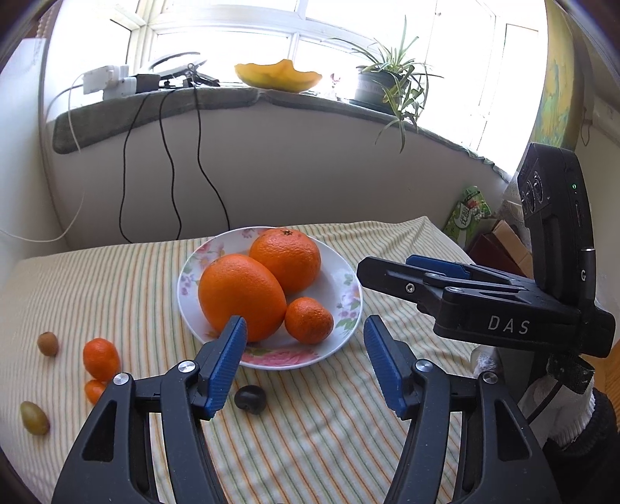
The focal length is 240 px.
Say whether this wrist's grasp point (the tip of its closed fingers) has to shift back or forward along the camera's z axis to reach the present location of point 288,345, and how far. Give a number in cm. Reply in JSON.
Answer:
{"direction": "forward", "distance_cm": 5.8}

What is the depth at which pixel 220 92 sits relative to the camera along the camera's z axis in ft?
1.02

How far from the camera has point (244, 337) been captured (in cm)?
11.2

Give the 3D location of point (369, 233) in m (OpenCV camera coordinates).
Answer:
(0.102, -0.039, 0.371)

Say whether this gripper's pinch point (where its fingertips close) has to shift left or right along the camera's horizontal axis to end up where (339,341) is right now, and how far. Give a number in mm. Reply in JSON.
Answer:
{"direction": "right", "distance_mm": 28}

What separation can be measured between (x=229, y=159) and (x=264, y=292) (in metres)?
0.33

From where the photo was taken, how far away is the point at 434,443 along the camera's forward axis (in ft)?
0.13

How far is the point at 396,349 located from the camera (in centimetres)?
8.4

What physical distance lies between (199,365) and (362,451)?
149mm

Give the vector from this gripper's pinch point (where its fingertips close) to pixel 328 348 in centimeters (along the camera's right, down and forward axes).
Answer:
(1.9, 3.7, 4.7)

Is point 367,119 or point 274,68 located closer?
point 274,68

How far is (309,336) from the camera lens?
0.17m

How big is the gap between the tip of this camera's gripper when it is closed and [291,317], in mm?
46

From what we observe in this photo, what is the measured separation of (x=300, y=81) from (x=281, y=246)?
343 millimetres

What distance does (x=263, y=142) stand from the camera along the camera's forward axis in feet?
1.31

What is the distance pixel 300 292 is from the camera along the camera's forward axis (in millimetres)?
245

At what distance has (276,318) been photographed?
175 millimetres

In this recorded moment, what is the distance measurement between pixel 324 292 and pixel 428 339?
0.13 m

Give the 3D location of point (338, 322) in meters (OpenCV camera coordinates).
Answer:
(0.030, 0.058, 0.208)

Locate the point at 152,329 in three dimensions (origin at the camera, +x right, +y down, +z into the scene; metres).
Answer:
(-0.144, 0.068, 0.184)

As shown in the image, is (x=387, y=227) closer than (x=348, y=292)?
No

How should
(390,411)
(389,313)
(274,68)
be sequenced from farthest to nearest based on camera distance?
(274,68) > (389,313) > (390,411)

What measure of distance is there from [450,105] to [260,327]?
75.37 inches

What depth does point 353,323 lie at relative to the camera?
19.9 cm

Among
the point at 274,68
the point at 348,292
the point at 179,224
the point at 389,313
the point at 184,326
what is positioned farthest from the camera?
the point at 179,224

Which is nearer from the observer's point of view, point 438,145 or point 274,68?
point 274,68

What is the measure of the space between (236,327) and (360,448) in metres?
0.14
